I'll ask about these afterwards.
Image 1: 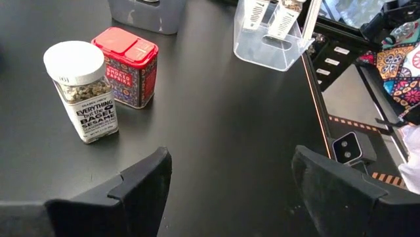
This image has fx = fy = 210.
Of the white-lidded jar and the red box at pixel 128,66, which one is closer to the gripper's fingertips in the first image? the white-lidded jar
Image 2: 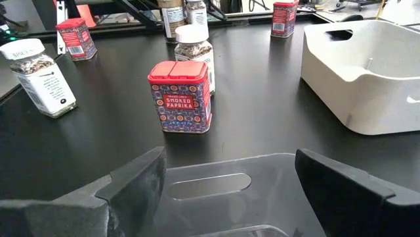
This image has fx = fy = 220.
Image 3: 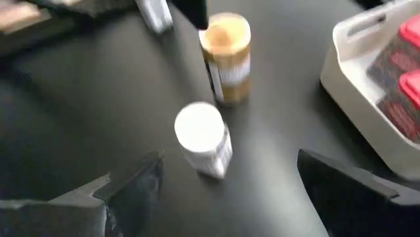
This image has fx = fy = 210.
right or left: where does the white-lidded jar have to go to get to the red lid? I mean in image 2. right
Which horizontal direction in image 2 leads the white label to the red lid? right
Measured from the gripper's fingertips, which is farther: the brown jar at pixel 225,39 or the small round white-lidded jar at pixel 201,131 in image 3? the brown jar
